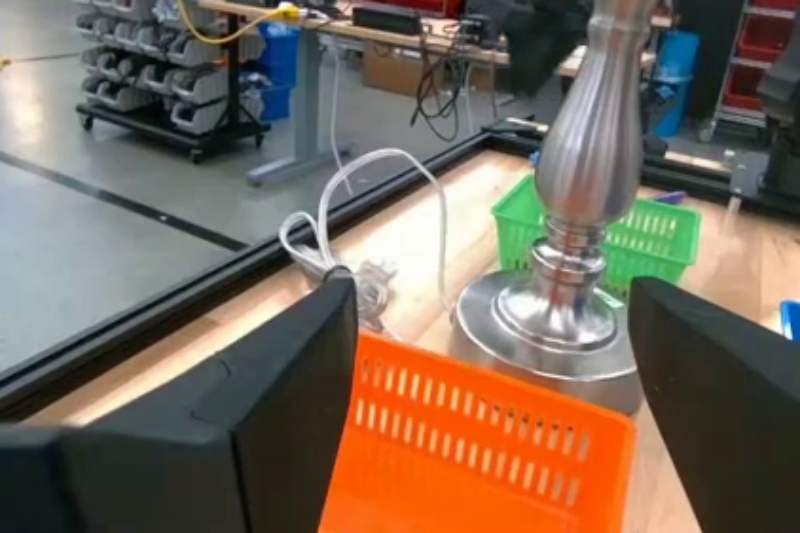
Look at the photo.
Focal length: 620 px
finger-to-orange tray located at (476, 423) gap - 20.4 centimetres.
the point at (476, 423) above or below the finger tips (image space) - Below.
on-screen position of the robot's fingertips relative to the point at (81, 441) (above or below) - Above.
